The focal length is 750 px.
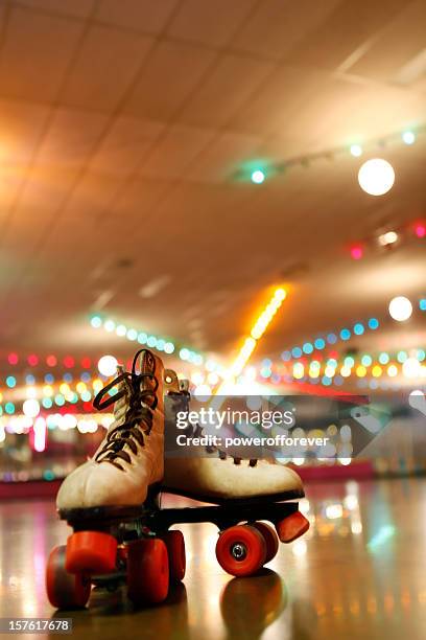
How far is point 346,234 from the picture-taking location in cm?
711

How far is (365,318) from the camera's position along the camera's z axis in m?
11.0

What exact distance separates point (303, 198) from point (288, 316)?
15.5 ft

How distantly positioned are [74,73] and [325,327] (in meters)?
8.25

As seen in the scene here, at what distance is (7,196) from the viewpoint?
5.72 metres

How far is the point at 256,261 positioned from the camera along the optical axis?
8016mm

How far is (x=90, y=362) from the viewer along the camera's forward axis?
45.1ft

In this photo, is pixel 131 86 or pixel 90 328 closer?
pixel 131 86

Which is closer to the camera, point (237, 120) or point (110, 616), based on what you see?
point (110, 616)

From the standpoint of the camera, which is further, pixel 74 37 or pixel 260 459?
pixel 74 37

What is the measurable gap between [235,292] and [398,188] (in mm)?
3557

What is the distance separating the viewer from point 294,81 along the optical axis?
4.09 metres

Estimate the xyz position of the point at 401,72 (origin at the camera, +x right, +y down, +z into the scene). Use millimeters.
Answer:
(1018, -1334, 4059)

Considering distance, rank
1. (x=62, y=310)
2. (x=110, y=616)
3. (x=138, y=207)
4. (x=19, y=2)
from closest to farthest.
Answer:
(x=110, y=616) → (x=19, y=2) → (x=138, y=207) → (x=62, y=310)

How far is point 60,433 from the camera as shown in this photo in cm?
1075

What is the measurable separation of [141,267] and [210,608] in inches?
272

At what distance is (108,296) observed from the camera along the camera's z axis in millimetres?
9297

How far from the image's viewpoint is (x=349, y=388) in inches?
60.1

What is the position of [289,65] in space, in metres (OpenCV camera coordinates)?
(0.40, -1.32, 3.90)

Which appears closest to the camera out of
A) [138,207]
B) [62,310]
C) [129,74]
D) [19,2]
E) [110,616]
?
[110,616]

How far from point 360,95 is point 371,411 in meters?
3.22

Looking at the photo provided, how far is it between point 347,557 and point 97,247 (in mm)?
5756

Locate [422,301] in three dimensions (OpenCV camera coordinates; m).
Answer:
(2.79, -0.24, 10.03)
